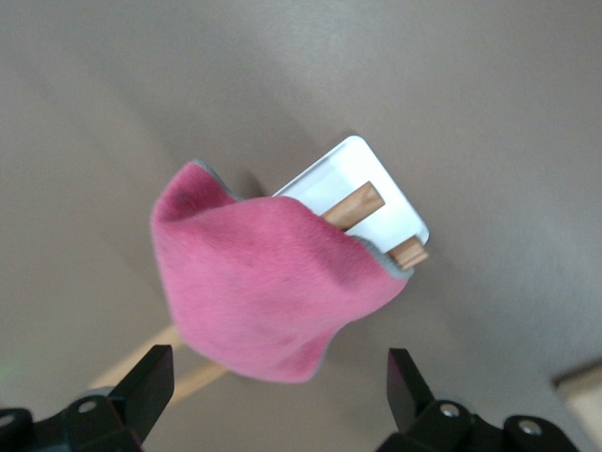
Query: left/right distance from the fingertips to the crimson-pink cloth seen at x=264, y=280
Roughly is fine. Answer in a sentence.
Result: That's 1cm left.
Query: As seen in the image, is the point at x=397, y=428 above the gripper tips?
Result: No.
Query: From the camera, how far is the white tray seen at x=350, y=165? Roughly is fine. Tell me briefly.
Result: Depth: 30cm.
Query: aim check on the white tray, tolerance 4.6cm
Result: No
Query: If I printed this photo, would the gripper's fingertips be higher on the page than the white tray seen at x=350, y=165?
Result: No.
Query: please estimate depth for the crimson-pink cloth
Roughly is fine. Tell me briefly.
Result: Somewhere near 19cm.
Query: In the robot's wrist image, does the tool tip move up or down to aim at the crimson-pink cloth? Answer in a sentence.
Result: Go up to aim at the crimson-pink cloth.
